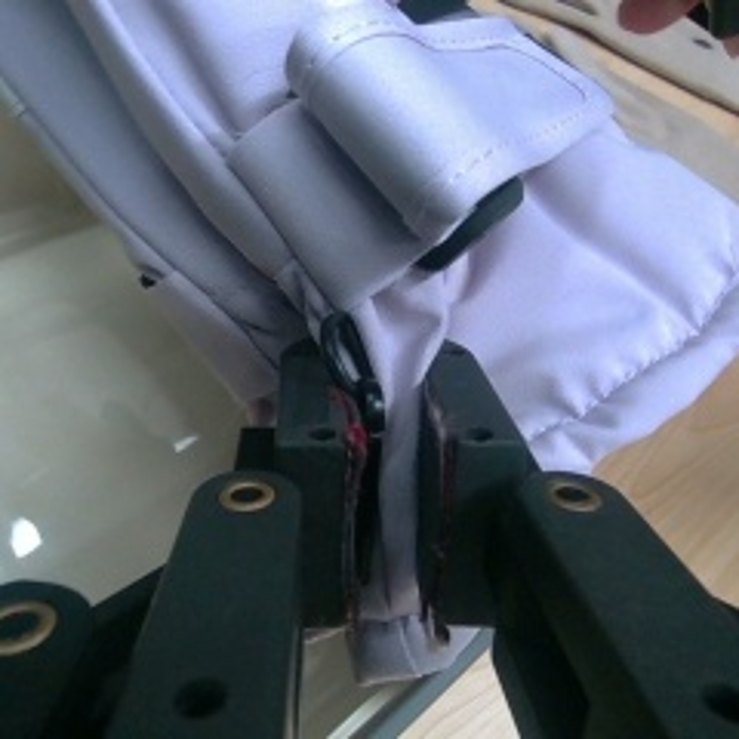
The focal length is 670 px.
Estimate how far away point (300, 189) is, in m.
0.094
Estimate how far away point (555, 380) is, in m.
0.115
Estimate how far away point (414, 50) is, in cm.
9.0
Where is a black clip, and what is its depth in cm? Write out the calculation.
Position in the image: (349, 371)
Edges: (329, 316), (377, 436)
Size in the image = √((377 − 329)² + (436 − 316)²) = 129 px
Actual size ≈ 1.8 cm
Depth = focal length × actual size ÷ size in the image = 670 × 1.8 ÷ 129 = 9.3 cm
